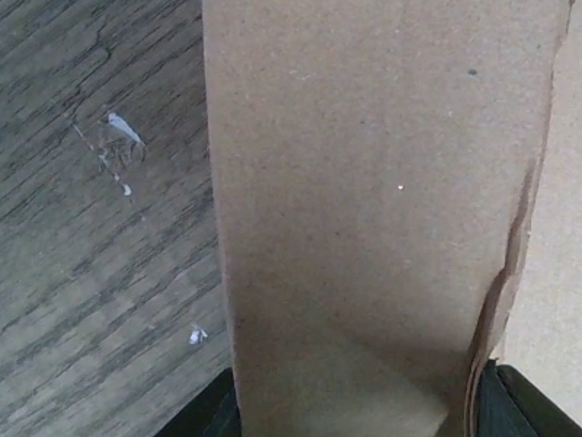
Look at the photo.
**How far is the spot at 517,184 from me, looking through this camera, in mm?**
I'd say 80 mm.

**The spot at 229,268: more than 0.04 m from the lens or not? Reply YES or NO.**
YES

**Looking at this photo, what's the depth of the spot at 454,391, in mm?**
Close to 88 mm.

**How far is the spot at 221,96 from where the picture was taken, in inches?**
It's 3.0 in away.

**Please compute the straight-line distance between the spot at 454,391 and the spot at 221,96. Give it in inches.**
The distance is about 2.2 in.

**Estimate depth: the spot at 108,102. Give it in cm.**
Depth: 16.4 cm.

